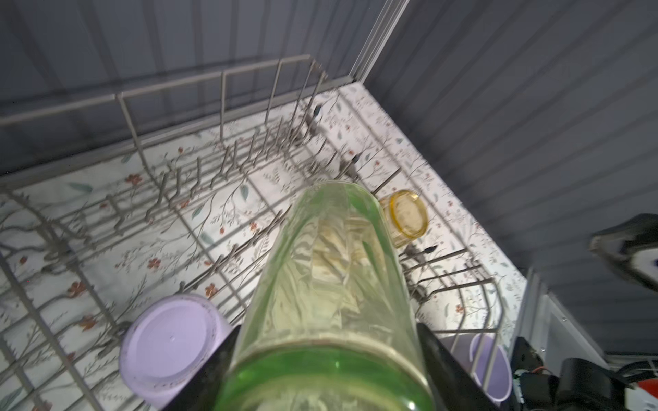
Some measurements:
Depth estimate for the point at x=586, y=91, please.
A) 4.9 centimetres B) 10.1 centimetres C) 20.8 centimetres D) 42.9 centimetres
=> D
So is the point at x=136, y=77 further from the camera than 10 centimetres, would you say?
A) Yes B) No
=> A
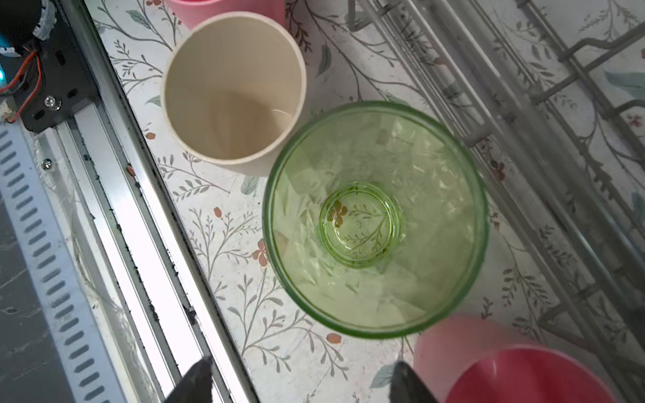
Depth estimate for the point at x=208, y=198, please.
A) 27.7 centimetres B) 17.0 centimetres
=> A
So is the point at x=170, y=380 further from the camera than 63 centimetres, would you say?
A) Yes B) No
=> B
